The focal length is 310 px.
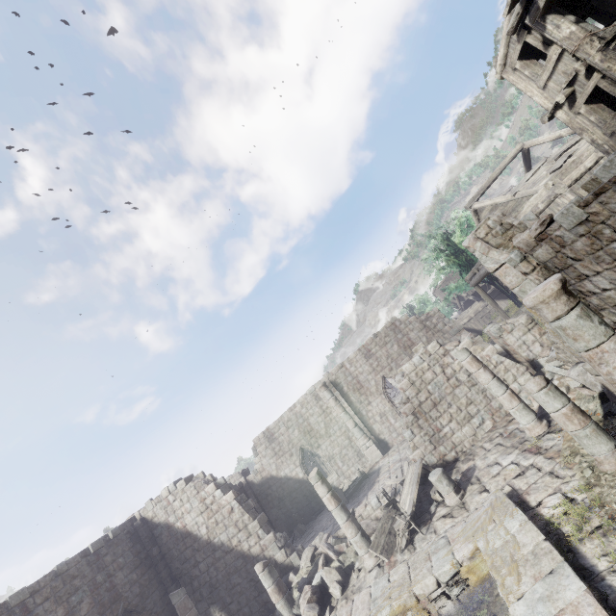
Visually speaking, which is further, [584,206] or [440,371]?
[440,371]

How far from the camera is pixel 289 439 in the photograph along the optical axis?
23.8m

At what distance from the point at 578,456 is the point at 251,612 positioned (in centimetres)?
1445

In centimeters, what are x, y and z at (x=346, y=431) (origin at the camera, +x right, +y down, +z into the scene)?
(287, 911, 2269)

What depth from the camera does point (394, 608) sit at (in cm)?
736

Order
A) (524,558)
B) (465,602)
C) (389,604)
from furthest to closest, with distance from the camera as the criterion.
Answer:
(389,604) > (465,602) > (524,558)

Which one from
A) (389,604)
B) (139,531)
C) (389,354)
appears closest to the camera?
(389,604)

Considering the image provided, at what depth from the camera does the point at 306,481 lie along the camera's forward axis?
75.3 ft

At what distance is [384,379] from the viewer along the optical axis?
2306 centimetres

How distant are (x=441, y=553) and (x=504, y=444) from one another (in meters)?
4.87

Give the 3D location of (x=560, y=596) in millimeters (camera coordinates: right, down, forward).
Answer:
(3800, 4336, 4633)

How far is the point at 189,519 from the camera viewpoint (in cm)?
1483

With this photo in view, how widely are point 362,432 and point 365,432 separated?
0.26m

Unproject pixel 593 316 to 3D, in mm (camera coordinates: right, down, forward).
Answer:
(3742, 107, 4039)

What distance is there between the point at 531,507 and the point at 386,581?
4.23 metres

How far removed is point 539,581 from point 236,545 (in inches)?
513

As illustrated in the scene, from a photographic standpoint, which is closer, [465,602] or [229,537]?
[465,602]

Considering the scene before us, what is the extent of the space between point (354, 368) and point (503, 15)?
1982 centimetres

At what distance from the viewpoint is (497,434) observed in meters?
11.7

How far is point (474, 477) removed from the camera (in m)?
10.3

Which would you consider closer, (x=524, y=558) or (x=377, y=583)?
(x=524, y=558)

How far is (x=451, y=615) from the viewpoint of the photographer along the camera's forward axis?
659 cm

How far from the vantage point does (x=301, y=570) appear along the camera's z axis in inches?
482
